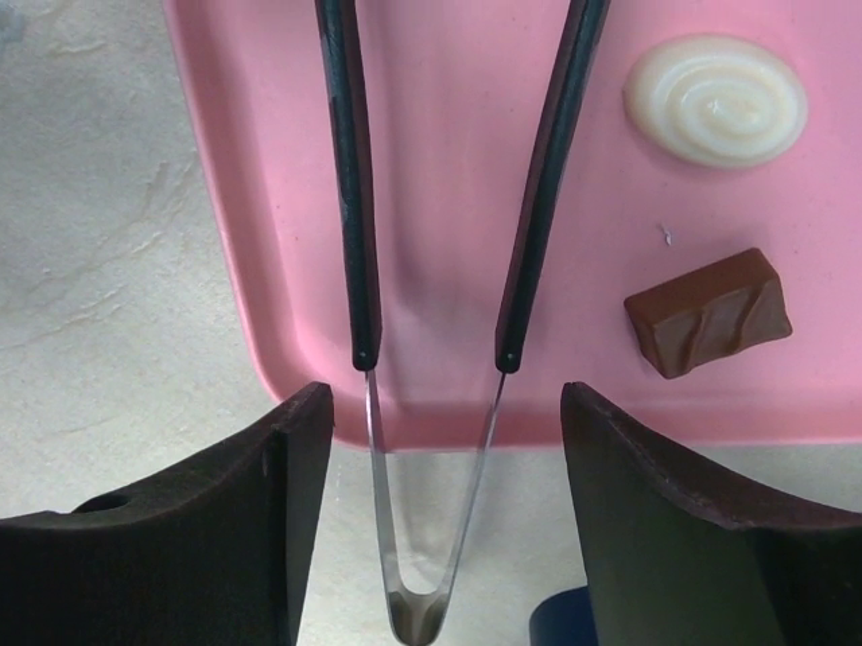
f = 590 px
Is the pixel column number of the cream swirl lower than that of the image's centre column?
no

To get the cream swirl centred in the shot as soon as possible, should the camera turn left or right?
right

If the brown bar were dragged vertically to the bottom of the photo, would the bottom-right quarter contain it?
yes

